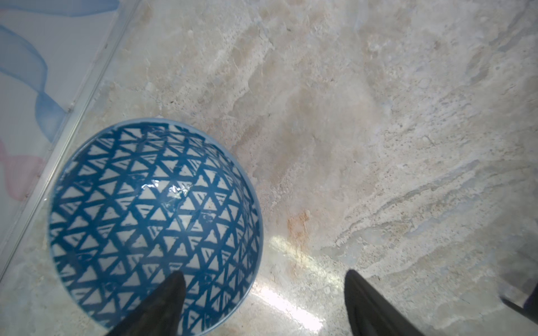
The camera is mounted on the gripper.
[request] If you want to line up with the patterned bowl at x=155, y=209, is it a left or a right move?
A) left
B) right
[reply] A)
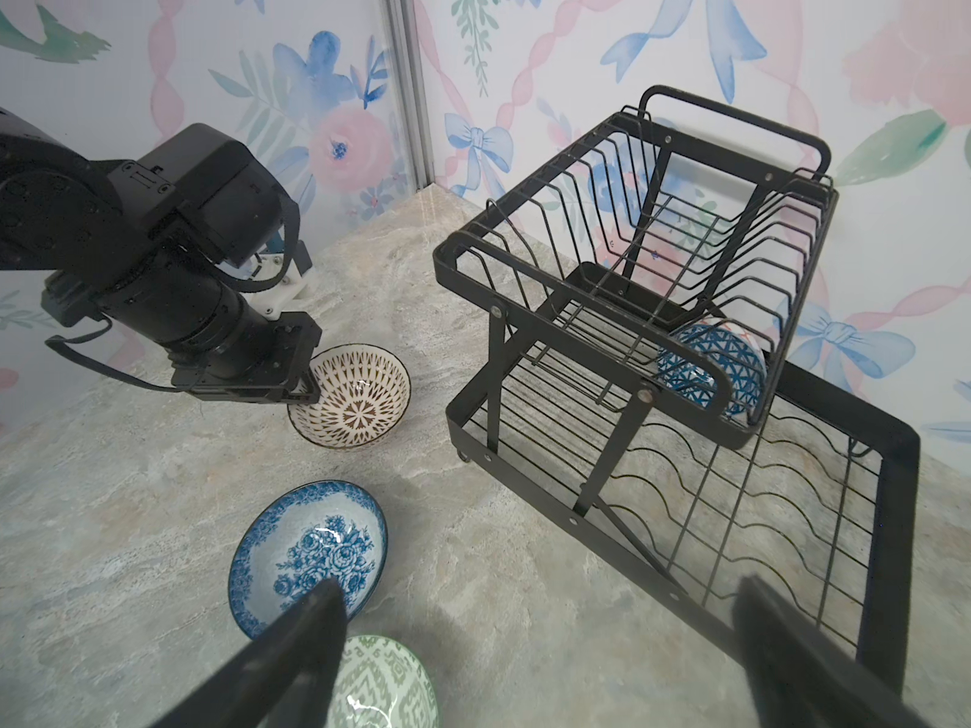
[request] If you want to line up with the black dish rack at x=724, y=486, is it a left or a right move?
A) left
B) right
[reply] B)
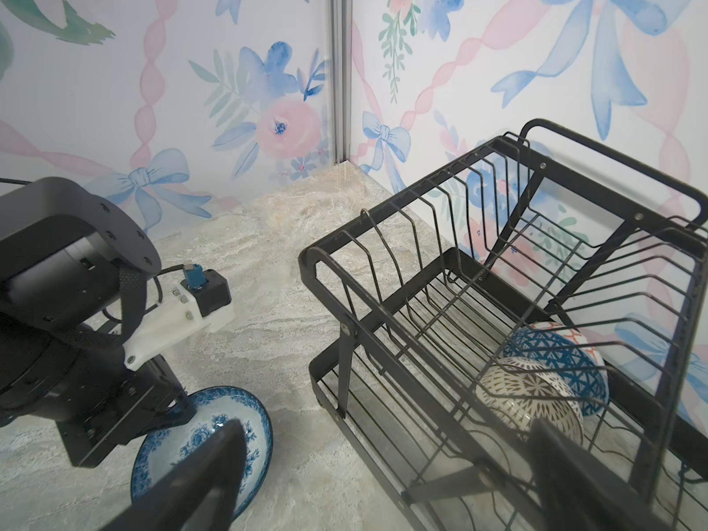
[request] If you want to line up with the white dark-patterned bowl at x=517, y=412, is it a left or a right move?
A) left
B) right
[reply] B)
